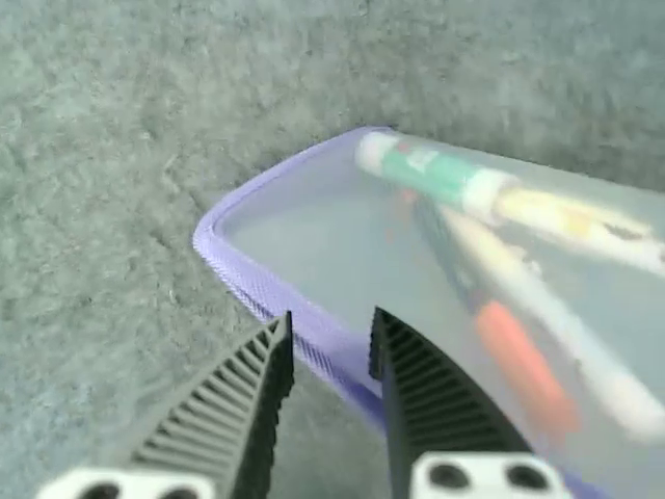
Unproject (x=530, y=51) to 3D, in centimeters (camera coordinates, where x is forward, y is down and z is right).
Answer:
(26.6, -11.2, 11.3)

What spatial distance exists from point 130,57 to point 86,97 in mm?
30

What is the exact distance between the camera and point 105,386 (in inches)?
9.09

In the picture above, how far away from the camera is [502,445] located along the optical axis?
0.078 metres

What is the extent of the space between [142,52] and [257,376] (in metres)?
0.208

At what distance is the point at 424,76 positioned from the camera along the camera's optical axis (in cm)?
25.9

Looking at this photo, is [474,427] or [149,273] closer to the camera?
[474,427]

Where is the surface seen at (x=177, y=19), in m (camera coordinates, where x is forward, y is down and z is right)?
(0.246, -0.120, -0.080)

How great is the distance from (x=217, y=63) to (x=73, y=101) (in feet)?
0.245

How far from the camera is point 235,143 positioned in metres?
0.245

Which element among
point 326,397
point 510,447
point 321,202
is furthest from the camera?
point 326,397

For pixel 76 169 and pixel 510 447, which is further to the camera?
pixel 76 169

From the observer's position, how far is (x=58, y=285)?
0.231m

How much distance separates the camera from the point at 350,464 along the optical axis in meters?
0.242

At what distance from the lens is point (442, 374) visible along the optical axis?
0.099 m

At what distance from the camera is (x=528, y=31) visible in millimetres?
267

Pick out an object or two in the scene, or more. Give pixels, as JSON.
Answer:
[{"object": "stationery", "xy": [447, 177]}]

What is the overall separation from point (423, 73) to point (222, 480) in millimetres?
238
